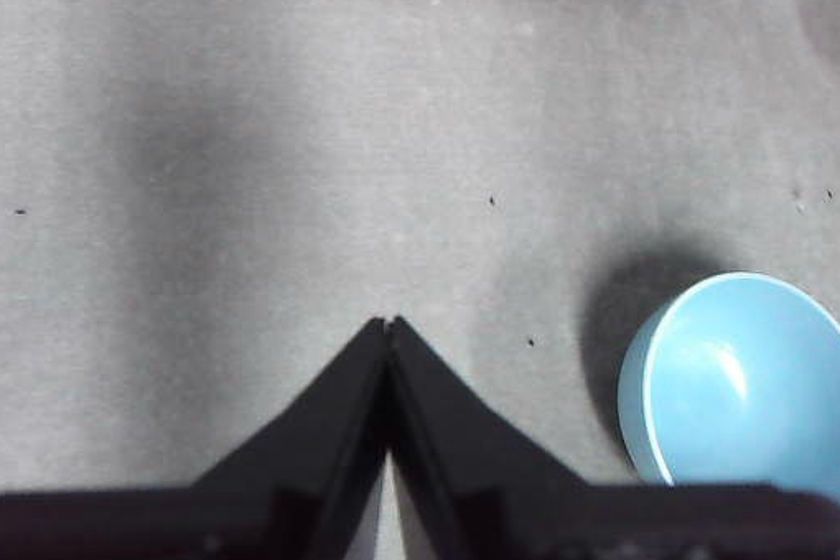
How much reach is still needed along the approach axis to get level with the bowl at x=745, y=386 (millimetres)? 221 millimetres.
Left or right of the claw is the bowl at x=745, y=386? Right.
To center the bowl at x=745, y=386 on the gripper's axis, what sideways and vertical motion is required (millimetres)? Right by 183 millimetres, down by 158 millimetres.
